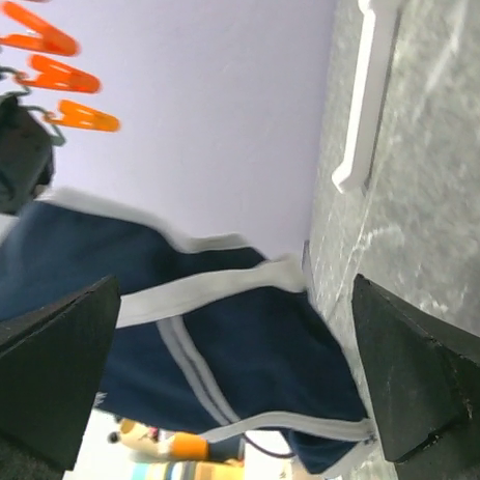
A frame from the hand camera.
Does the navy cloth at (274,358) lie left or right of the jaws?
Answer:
right
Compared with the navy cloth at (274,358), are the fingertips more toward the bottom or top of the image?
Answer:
top
